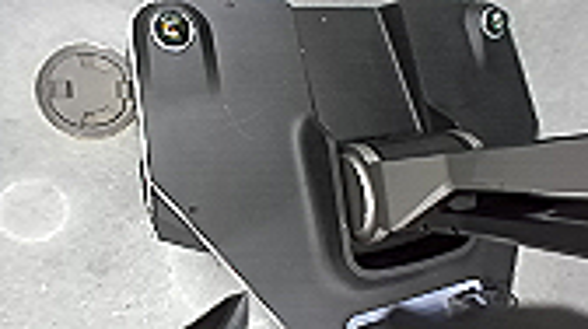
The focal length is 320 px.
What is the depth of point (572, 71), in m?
1.00
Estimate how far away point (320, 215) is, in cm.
40.6
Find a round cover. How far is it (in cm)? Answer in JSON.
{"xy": [85, 89], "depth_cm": 62.5}
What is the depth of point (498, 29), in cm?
55.4
